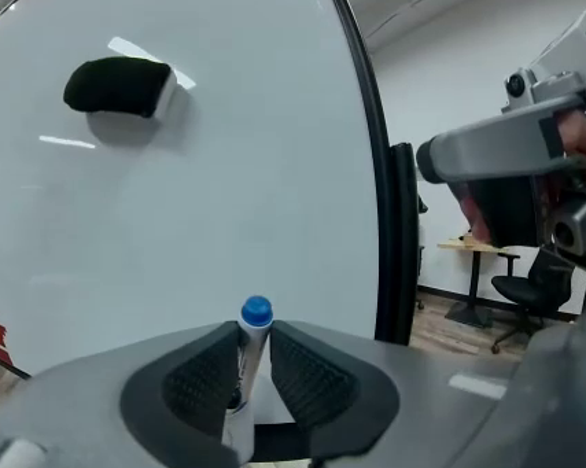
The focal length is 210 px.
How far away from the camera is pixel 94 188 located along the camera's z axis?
0.490 feet

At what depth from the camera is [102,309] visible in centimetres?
16.2

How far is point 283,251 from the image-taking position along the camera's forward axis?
18.7 cm

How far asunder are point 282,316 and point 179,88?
0.809 feet

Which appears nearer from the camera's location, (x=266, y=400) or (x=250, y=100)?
(x=250, y=100)

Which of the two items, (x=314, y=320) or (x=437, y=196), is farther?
(x=437, y=196)

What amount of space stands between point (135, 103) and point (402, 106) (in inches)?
128.64

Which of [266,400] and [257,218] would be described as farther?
[266,400]

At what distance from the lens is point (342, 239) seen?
0.195 m

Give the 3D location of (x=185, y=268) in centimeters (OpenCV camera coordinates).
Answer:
(-9.8, 3.3, 17.4)

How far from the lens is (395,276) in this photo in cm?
20.4

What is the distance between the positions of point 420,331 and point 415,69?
3.069 metres

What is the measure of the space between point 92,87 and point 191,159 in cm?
12.2

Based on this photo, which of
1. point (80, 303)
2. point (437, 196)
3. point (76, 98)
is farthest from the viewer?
point (437, 196)

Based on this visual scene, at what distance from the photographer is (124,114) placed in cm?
14.7

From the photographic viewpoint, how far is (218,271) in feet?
0.589

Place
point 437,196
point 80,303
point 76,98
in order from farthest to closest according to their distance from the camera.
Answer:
point 437,196, point 80,303, point 76,98

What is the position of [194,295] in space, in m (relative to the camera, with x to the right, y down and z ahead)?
(-0.092, 0.060, 0.178)

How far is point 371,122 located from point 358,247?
0.124 metres

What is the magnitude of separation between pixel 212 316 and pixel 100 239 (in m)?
0.141

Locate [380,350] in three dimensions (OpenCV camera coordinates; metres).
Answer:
(0.035, 0.045, 0.074)

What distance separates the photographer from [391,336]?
21.0 cm

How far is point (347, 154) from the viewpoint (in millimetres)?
189
